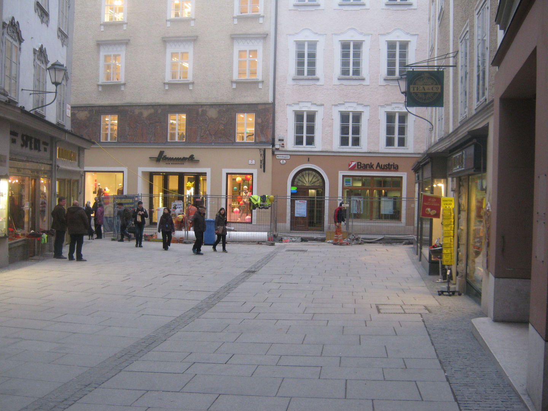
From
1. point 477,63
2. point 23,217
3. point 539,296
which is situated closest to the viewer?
point 539,296

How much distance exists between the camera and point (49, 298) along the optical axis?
355 inches

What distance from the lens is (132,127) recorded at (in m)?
27.1

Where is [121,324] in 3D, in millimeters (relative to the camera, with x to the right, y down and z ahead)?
(-2215, 1738, 7418)

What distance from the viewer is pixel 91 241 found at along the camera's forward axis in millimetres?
20438

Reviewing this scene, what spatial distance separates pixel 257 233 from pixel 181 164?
7.65 m

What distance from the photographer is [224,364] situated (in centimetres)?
570

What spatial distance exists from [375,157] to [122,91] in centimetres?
1386

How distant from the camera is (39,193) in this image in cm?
1473

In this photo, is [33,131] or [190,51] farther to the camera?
[190,51]

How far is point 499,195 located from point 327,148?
63.4 ft

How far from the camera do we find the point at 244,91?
26.2 m

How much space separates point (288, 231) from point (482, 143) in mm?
16056

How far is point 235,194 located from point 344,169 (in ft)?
19.1

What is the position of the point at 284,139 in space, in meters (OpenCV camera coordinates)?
(0.54, -3.40, 26.09)

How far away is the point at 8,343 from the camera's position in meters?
6.32

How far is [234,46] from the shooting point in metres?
26.4

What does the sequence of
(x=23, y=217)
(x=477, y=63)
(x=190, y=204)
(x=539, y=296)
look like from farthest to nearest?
(x=190, y=204) > (x=23, y=217) > (x=477, y=63) > (x=539, y=296)

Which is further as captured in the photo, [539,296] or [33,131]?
[33,131]

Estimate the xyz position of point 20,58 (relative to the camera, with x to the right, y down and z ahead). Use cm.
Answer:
(-670, -390, 1346)

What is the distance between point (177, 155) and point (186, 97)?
306 centimetres

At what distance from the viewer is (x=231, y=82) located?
2627cm

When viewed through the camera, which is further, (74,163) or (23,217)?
(74,163)
